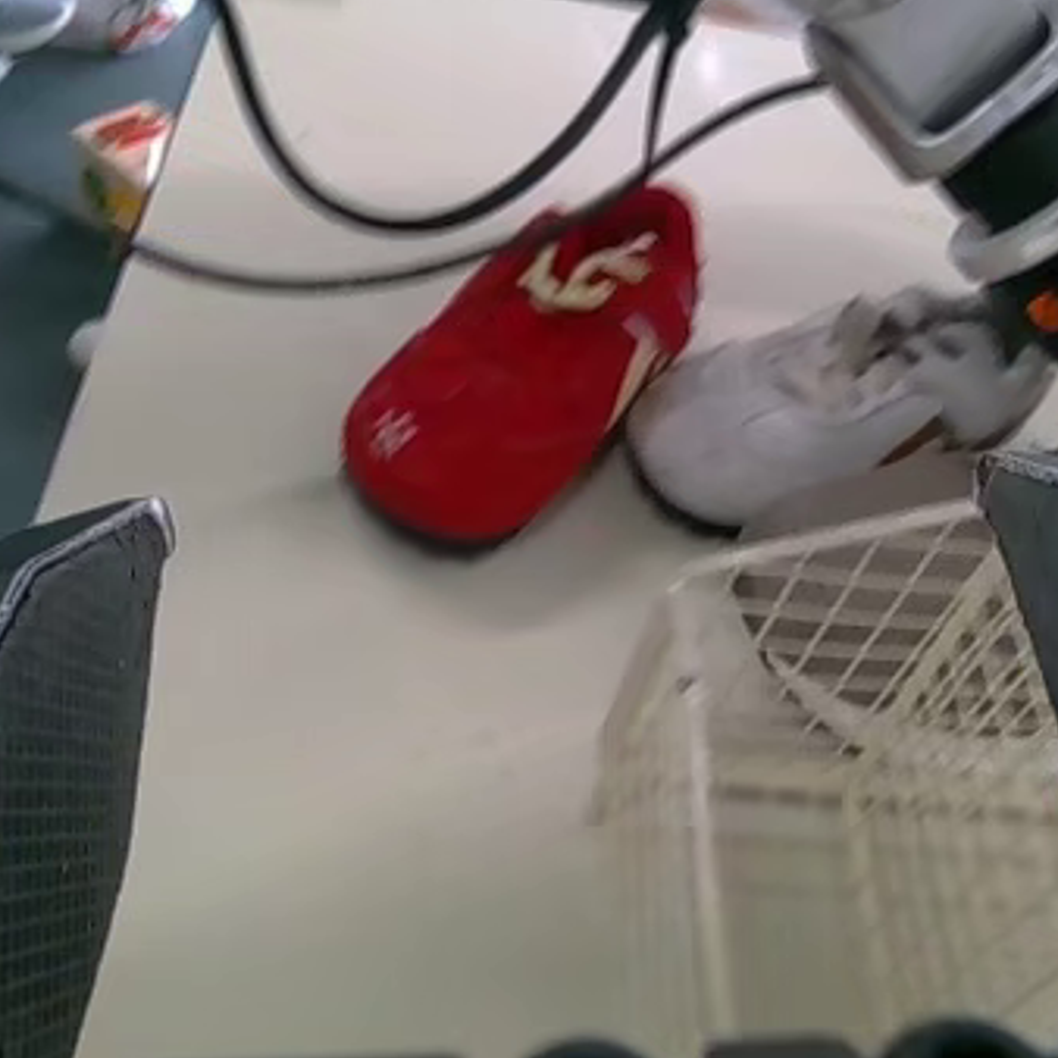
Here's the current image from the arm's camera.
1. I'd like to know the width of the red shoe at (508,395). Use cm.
6.7 centimeters
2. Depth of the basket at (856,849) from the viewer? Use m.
0.349 meters
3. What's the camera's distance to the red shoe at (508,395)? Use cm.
37.3 centimeters
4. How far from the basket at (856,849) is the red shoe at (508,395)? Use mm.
167 millimeters
